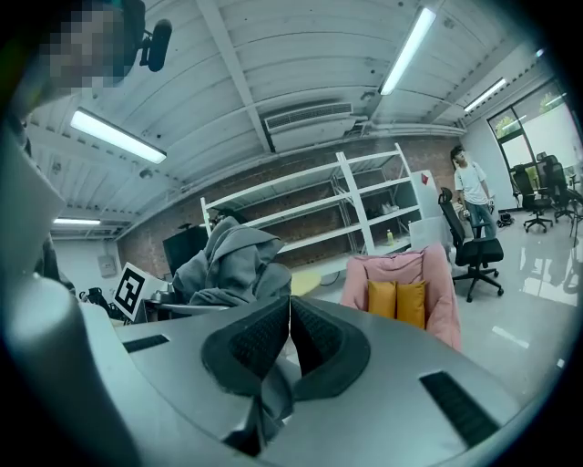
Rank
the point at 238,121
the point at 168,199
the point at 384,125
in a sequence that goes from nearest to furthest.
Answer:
the point at 238,121 → the point at 384,125 → the point at 168,199

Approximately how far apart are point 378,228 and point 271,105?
8.651ft

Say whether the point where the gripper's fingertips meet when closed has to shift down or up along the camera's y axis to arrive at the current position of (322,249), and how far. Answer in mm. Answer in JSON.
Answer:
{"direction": "down", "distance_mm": 261}

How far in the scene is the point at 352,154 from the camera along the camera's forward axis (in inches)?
89.93

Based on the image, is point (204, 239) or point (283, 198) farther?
point (283, 198)

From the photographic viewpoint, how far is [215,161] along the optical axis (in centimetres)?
232.3

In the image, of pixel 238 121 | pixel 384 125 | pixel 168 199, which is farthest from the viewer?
pixel 168 199

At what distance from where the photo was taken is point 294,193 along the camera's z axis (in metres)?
2.359

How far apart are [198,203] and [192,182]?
0.443 meters

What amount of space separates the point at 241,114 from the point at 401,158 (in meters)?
2.422

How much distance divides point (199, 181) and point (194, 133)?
109.3 cm

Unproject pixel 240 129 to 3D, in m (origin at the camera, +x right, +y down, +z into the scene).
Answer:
(-0.787, -1.602, 1.791)

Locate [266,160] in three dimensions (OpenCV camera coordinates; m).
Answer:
(-0.452, -1.282, 2.321)

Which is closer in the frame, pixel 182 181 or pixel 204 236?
pixel 204 236

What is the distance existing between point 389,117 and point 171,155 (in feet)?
13.717

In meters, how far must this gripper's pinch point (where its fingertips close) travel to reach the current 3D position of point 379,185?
2.043

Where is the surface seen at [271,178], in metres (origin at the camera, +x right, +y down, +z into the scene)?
(-0.366, -0.957, 2.369)

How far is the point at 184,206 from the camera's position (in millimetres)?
2502

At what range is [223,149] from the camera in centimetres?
208.6

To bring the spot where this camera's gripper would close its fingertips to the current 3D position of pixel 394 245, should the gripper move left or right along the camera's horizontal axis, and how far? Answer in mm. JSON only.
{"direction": "right", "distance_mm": 1392}

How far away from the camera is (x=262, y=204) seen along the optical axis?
238.3cm

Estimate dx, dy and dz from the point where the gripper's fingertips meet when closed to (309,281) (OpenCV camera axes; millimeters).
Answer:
(173, 408, 1115)

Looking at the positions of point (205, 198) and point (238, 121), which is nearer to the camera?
point (238, 121)

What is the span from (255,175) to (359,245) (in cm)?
224.5

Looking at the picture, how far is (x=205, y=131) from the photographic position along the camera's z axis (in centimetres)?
158.4

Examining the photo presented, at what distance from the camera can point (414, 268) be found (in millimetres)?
655

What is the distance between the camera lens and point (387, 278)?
75.4cm
